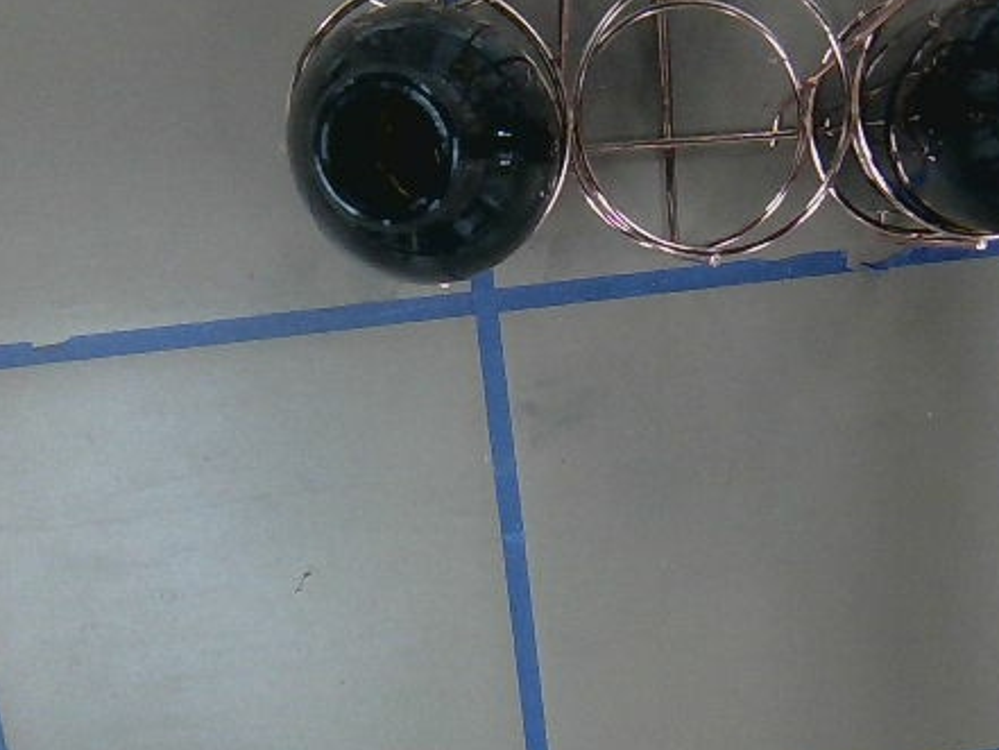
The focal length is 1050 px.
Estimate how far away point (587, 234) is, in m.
0.435
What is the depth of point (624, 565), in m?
0.467
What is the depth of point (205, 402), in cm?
44.4
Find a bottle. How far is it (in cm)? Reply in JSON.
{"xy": [422, 132], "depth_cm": 18.2}
